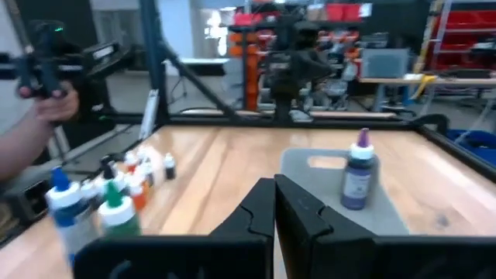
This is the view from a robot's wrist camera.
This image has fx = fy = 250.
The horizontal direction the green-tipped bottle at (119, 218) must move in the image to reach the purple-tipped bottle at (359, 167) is right.
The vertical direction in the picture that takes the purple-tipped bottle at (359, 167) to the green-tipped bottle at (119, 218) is down.
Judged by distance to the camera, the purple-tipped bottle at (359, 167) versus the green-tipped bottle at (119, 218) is farther.
